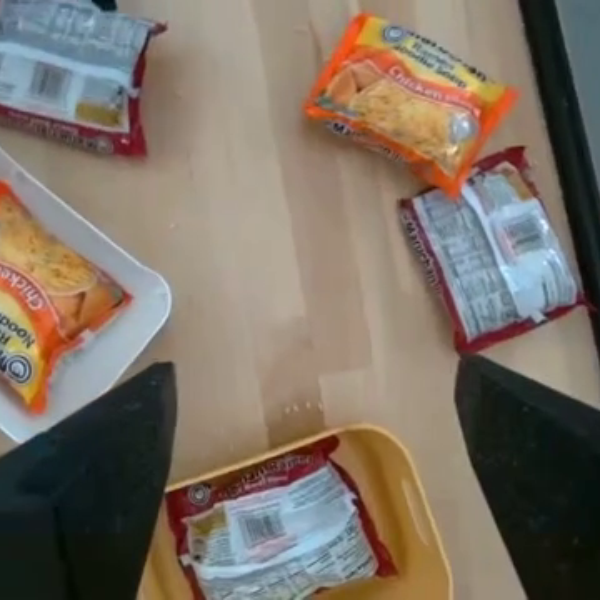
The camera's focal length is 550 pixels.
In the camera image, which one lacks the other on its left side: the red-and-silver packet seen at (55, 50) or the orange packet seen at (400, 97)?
The red-and-silver packet.

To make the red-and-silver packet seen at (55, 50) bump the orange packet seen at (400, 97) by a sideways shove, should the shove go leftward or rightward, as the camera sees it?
Rightward.

